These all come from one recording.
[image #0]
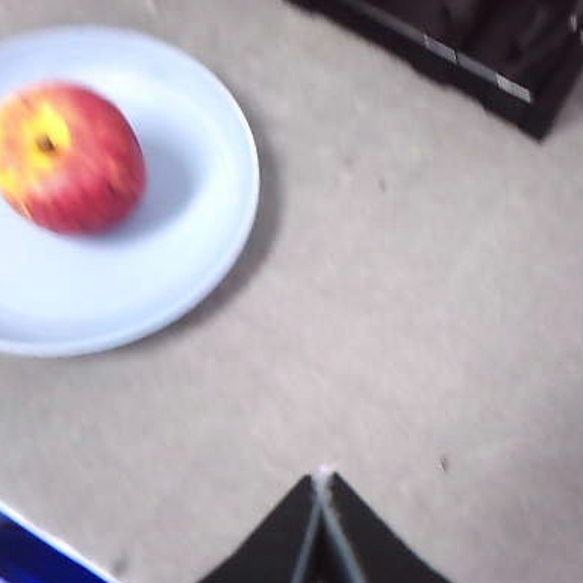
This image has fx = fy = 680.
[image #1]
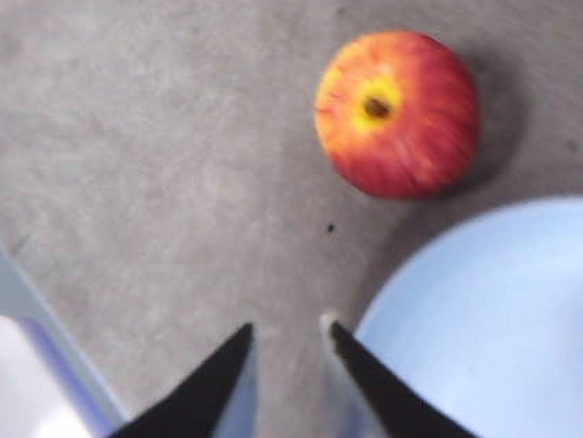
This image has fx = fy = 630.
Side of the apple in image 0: left.
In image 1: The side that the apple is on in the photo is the right.
